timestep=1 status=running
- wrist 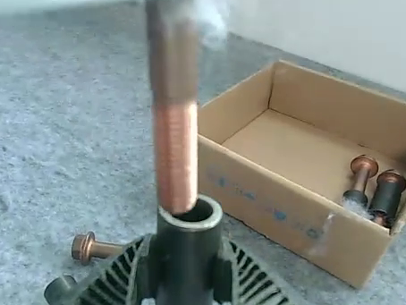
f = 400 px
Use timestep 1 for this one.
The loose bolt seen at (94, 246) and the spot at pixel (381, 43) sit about 0.37 m from each other.
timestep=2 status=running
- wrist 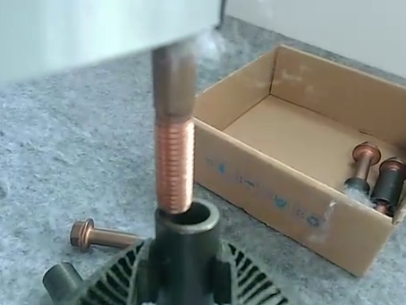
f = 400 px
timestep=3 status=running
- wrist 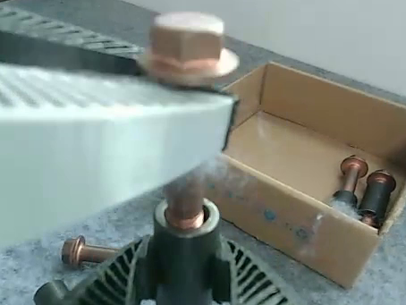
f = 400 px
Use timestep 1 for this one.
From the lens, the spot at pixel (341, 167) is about 0.33 m away.
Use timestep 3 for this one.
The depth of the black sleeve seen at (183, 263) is 0.11 m.
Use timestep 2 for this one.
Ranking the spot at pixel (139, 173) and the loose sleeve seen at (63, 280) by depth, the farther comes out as the spot at pixel (139, 173).
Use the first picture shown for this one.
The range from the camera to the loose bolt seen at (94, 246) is 0.24 m.
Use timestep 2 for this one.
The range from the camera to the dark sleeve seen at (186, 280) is 0.11 m.
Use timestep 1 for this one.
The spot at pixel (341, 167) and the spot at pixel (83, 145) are 0.21 m apart.
